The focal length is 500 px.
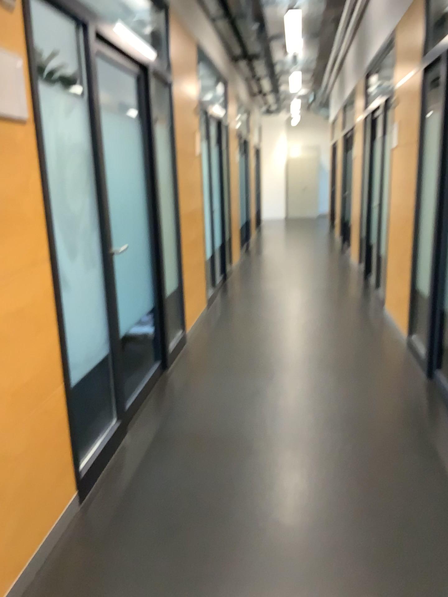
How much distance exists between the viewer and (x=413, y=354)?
3.66 meters

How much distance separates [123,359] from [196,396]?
36.3 inches

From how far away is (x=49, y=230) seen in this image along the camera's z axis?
1.90 meters

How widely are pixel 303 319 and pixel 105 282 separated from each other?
2625 mm

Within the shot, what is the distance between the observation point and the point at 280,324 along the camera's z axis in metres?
4.66

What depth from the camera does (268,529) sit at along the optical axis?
1995 millimetres

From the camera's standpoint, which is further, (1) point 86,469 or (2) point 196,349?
(2) point 196,349

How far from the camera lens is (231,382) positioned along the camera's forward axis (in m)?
3.40

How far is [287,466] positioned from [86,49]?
7.04ft

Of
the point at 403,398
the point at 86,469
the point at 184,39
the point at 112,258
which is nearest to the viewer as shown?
the point at 86,469

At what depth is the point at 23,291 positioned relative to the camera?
68.2 inches

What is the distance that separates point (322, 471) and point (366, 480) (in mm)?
203

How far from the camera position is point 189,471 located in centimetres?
239

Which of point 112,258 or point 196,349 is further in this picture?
point 196,349

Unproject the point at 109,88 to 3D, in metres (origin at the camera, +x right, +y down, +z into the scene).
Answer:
(-0.91, -1.64, 3.95)

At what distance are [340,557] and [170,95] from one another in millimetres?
3300

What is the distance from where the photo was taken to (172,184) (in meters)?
3.99

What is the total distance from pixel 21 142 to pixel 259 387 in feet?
7.08

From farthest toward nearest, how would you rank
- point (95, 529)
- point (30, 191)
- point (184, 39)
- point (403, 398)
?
1. point (184, 39)
2. point (403, 398)
3. point (95, 529)
4. point (30, 191)

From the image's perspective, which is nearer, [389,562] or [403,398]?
[389,562]

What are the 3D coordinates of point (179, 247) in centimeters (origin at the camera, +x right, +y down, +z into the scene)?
(-37, -41, 411)

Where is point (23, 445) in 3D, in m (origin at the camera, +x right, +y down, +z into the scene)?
(-0.70, 0.52, 1.74)

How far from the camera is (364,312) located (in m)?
4.88
